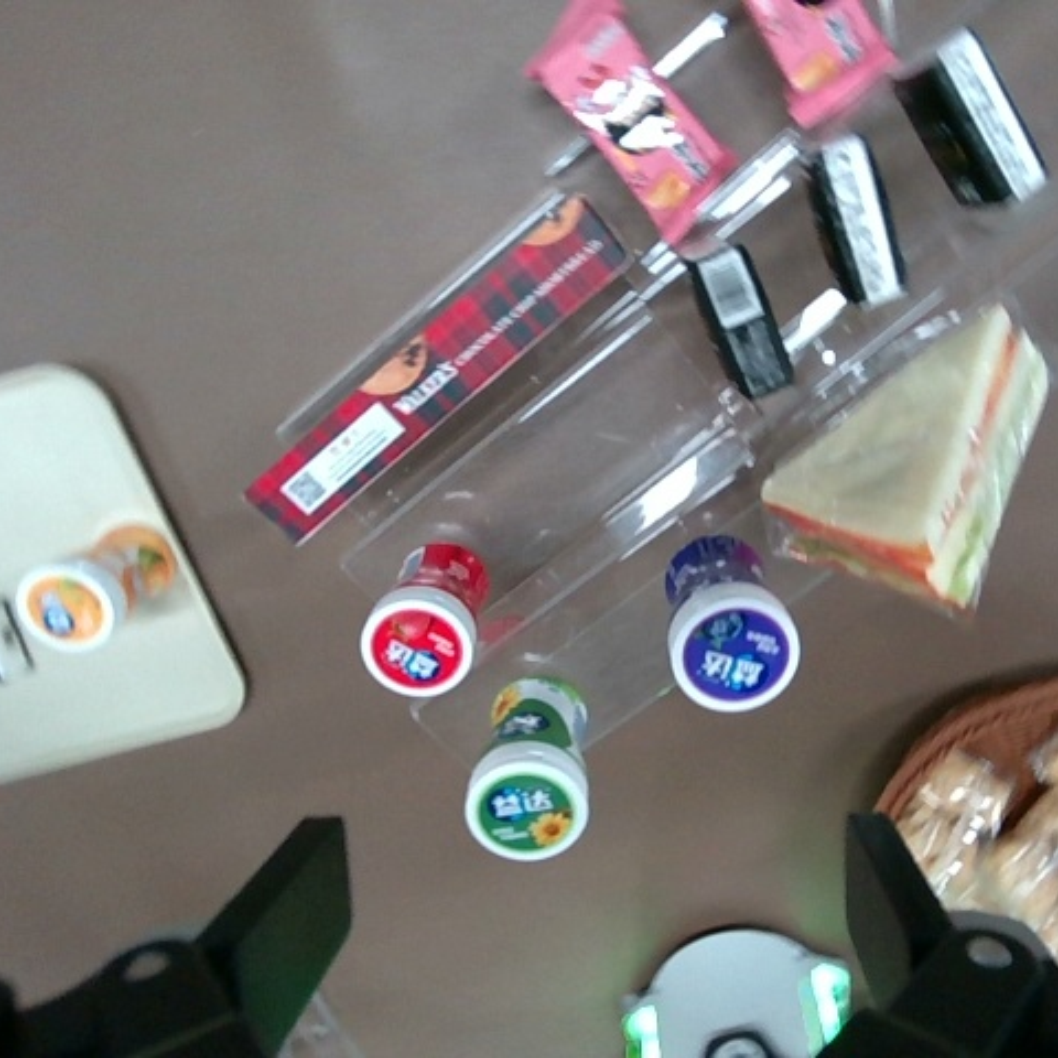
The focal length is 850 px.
To get to the blue-lidded cup, must the sandwich move right or left in the picture?
left
With the gripper fingers opening to 7.2 cm, is the blue-lidded cup narrow enough to fit between them? (yes/no)
Yes
